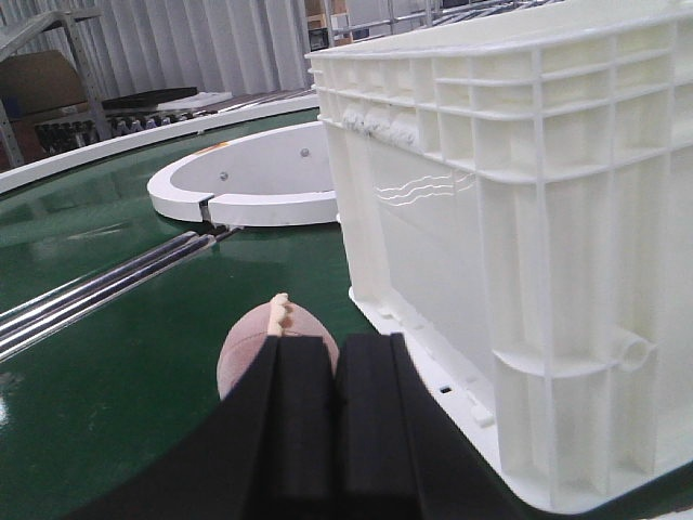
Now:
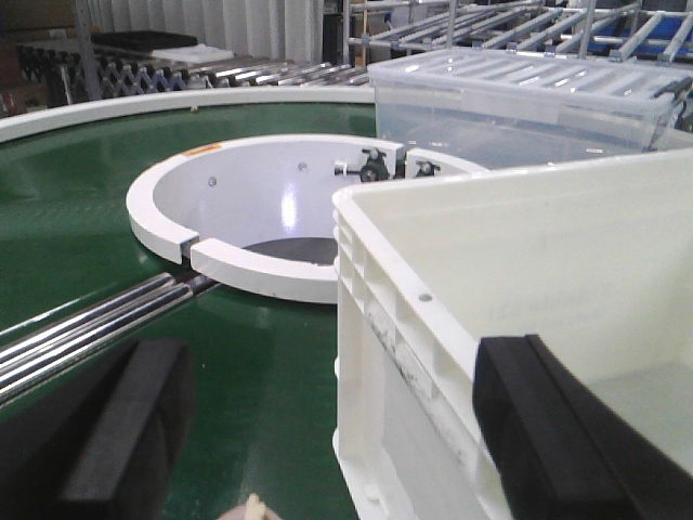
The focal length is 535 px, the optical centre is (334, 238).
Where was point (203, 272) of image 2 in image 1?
[222, 222]
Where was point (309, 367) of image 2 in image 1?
[323, 262]
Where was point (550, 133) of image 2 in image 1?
hidden
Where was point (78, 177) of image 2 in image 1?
[102, 191]
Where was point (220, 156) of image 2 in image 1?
[227, 151]
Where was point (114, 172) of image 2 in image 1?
[134, 183]
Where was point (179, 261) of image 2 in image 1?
[200, 220]
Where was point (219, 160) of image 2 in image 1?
[227, 155]
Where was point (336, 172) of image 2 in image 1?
hidden
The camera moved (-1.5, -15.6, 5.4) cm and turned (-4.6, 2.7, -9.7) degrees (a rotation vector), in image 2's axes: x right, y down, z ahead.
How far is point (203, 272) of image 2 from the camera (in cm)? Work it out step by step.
In image 1: (222, 222)
Lens distortion: small
With the camera's turn undone = (222, 222) rotated by (4.6, -2.7, 9.7) degrees = (203, 157)
Shift in y = 157 - 272 = -115 px
Pixels from centre = 157 - 238 = -81 px
Depth = (focal length * move down - pixels from centre * move ahead) / shift = (535 * (-15.6) - (-81) * 5.4) / (-115) = (-8346 - (-437.4)) / (-115) = -7908.6 / (-115) = 68.8 cm
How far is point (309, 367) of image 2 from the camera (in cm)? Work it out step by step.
In image 1: (323, 262)
Lens distortion: small
With the camera's turn undone = (323, 262) rotated by (4.6, -2.7, 9.7) degrees = (298, 215)
Shift in y = 215 - 367 = -152 px
Pixels from centre = 215 - 238 = -23 px
Depth = (focal length * move down - pixels from centre * move ahead) / shift = (535 * (-15.6) - (-23) * 5.4) / (-152) = (-8346 - (-124.2)) / (-152) = -8221.8 / (-152) = 54.1 cm
